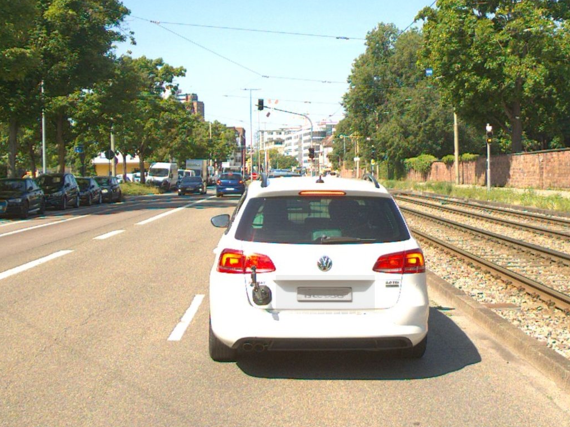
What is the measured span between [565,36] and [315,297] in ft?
161

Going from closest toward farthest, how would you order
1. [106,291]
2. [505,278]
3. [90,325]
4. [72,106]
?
[90,325], [106,291], [505,278], [72,106]

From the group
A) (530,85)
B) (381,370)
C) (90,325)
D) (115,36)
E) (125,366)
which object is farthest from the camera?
(530,85)

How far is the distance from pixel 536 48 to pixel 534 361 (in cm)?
4681

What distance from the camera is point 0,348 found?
796cm

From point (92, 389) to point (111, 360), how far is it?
997mm

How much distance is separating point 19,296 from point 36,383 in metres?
4.82

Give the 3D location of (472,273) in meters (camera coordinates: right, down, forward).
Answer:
(2.76, 0.84, 13.24)

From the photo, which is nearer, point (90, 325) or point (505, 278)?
point (90, 325)

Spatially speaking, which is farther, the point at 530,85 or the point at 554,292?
the point at 530,85

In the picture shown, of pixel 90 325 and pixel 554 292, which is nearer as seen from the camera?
pixel 90 325

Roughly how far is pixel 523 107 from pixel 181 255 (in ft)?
158

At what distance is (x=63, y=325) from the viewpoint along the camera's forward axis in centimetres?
904

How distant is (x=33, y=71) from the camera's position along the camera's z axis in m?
42.6

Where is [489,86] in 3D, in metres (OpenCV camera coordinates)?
(12.38, -7.35, 54.04)

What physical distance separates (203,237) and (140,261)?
18.4ft

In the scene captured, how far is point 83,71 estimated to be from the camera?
4608 cm

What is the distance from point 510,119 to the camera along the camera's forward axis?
57978 mm

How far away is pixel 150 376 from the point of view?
22.2 ft

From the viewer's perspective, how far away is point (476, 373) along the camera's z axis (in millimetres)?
6779

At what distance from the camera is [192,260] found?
50.6 ft

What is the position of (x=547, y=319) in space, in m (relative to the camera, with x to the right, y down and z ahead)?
(2.65, 1.03, 9.06)

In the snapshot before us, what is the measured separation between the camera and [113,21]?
4533cm
